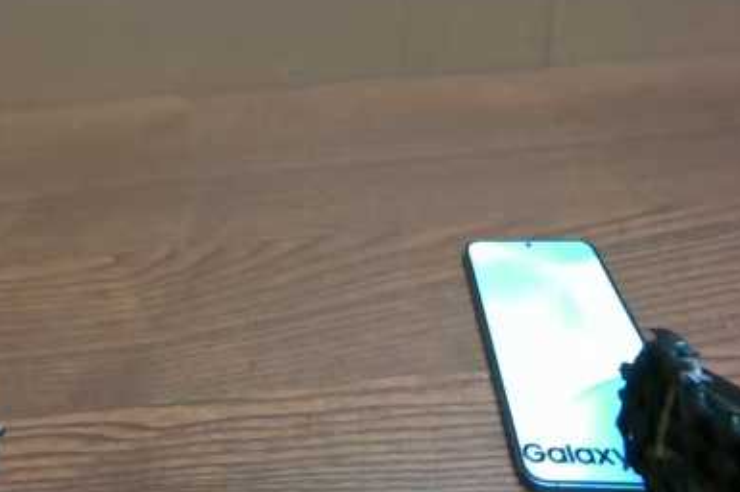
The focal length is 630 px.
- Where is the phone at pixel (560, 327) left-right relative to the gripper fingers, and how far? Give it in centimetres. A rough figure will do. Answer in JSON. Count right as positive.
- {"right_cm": 14}
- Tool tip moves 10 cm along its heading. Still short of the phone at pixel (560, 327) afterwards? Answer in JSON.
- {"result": true}
